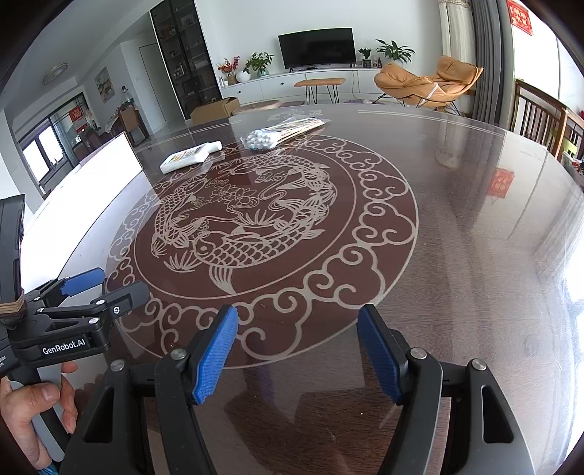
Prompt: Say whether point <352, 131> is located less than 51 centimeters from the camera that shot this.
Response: Yes.

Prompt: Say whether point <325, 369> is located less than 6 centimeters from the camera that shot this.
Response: No.

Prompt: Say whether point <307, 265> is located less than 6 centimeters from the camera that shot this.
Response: No.

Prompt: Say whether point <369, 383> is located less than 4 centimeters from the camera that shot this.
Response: No.

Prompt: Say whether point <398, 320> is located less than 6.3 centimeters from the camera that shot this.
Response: No.

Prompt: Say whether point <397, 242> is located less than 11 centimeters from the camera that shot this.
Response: No.

